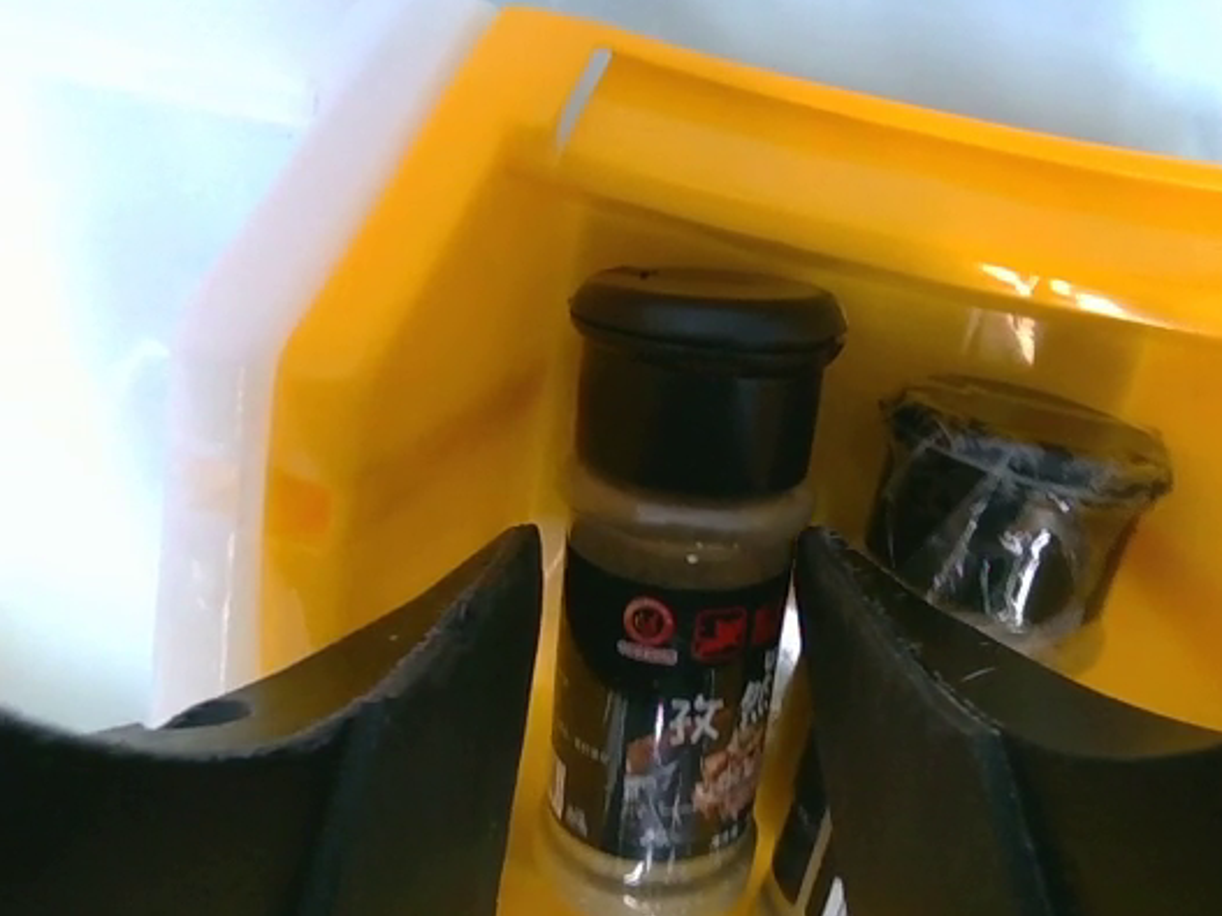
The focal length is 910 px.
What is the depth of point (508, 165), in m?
0.118
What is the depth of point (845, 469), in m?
0.164
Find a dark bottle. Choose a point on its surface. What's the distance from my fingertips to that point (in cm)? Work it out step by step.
Where the fingertips would meet: at (666, 547), depth ≈ 14.9 cm
Dark bottle: at (701, 362), depth ≈ 12.1 cm
Forward = object depth − fingertip depth = 12.1 − 14.9 = -2.8 cm
Right of the fingertips ≈ 0.5 cm
Down from the fingertips ≈ -2.8 cm
Distance = √(forward² + right² + down²) = √((-2.8)² + 0.5² + (-2.8)²) = 4.0 cm
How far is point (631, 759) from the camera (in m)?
0.136
